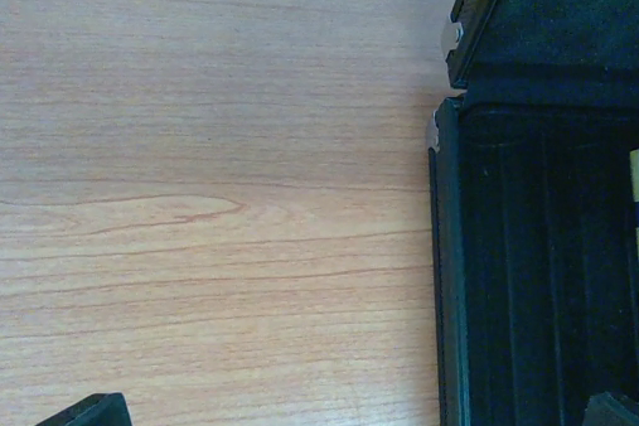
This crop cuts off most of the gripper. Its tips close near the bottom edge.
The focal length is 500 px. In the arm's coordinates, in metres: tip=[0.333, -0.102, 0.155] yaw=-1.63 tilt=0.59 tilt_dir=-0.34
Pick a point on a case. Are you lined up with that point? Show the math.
Case: pixel (591, 52)
Going straight down, the gripper lands at: (301, 357)
Error right in the image ≈ 0.125 m
Error up in the image ≈ 0.138 m
Image right, in the arm's axes = (cos(yaw), sin(yaw)) = (cos(-1.63), sin(-1.63)) = (-0.059, -0.998)
Image up, in the arm's axes = (-sin(yaw), cos(yaw)) = (0.998, -0.059)
Move = error right · image right + error up · image up = 0.125 · (-0.059, -0.998) + 0.138 · (0.998, -0.059) = (0.130, -0.133) m
Goal = tip + move = (0.333, -0.102) + (0.130, -0.133) = (0.463, -0.235) m
Length of the move = √(0.130² + (-0.133)²) = 0.186 m
Lined up (within 0.02 m)? 0.186 ≥ 0.02, so no
